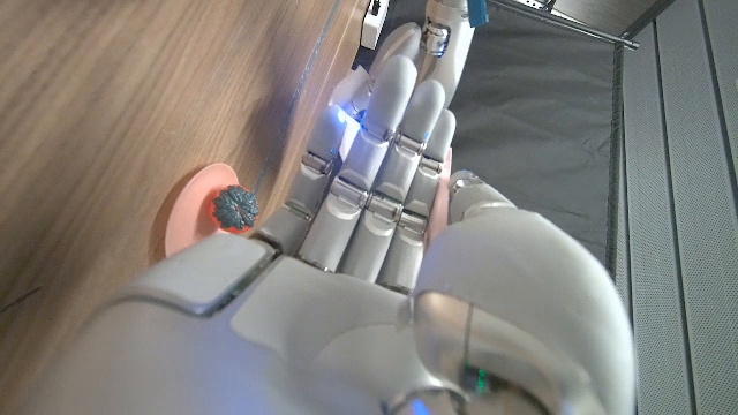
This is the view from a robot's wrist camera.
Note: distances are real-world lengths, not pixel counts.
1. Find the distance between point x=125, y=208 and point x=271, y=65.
Around 208 millimetres.
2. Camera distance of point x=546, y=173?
726 millimetres, roughly.
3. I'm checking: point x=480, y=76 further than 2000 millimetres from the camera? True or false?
False
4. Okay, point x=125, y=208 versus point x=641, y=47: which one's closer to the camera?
It's point x=125, y=208.
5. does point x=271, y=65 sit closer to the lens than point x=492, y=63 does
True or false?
True
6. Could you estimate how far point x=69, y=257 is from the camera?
Estimated at 139 millimetres.
